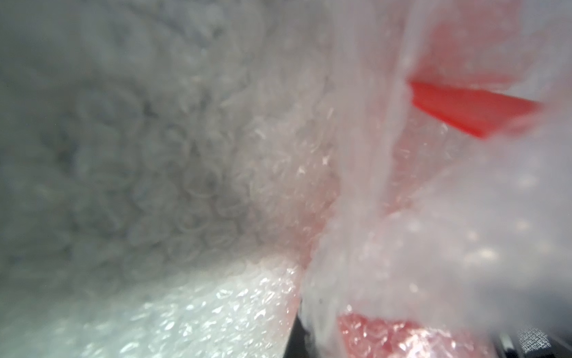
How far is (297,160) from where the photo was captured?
0.075 meters

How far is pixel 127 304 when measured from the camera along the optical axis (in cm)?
7.4

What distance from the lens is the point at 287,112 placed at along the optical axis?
0.064 meters

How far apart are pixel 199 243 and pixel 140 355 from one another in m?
0.050

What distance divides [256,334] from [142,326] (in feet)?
0.223

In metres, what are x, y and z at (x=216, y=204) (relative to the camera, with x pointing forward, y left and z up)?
(0.069, 0.020, -0.007)

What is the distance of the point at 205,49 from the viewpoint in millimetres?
48

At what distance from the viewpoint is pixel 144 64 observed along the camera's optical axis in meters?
0.045

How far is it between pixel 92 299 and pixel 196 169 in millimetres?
45

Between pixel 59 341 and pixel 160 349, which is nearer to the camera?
pixel 59 341

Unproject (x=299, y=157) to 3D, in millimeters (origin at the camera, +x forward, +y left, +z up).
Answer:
(74, -5, 6)

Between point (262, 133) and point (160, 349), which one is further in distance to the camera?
point (160, 349)

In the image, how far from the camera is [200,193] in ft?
0.213

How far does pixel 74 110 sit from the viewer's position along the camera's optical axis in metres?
0.045

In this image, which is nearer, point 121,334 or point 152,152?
point 152,152

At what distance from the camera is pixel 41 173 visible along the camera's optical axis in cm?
4.8

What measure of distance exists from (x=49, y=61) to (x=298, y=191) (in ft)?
0.212

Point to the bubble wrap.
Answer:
[326,254]
